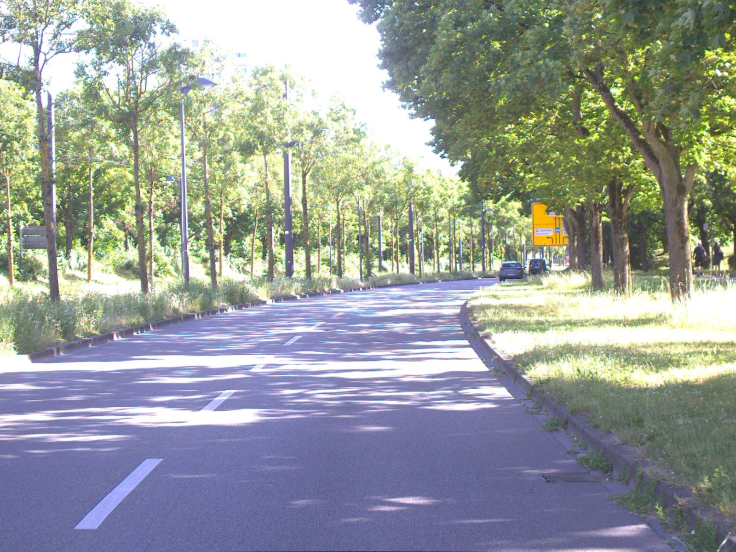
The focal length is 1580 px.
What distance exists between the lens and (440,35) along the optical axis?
101ft

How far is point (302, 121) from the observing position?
57242mm

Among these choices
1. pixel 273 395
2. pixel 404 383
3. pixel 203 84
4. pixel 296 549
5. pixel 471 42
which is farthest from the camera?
pixel 203 84

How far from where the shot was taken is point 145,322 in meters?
31.2

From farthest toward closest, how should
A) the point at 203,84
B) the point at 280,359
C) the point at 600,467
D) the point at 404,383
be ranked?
the point at 203,84 → the point at 280,359 → the point at 404,383 → the point at 600,467

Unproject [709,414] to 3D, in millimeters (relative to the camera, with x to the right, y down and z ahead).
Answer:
(2666, 1077, 12361)

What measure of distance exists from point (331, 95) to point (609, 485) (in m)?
59.4

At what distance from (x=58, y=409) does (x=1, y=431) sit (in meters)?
2.02

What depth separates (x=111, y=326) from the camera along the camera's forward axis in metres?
28.6

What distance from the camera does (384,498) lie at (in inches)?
393

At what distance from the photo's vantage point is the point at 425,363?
21.9 metres

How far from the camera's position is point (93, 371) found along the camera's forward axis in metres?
20.7

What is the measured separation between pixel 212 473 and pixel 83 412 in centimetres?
433

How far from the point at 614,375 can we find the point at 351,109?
51.3 m

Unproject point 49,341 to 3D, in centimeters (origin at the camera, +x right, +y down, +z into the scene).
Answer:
(-466, 95, 2300)

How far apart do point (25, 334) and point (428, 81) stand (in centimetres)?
1182

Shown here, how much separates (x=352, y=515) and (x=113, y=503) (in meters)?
1.50

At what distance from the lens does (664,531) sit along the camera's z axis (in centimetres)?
883

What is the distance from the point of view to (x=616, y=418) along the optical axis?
12.6 m

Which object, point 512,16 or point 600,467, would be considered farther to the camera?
point 512,16

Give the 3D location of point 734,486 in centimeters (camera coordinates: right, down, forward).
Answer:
(204, 117, 882)

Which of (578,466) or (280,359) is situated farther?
(280,359)
